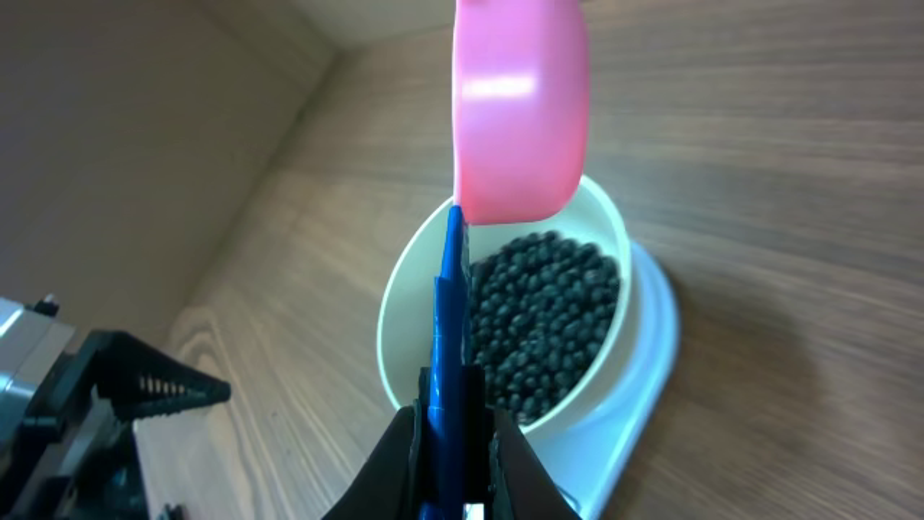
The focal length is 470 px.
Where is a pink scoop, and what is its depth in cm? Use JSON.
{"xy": [521, 72], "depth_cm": 11.5}
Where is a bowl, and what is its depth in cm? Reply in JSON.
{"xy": [588, 221], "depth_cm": 29.7}
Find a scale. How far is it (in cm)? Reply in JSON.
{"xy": [582, 455], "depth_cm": 26.9}
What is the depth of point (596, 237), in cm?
29.5
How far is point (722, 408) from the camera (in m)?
0.255
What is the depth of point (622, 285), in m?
0.210
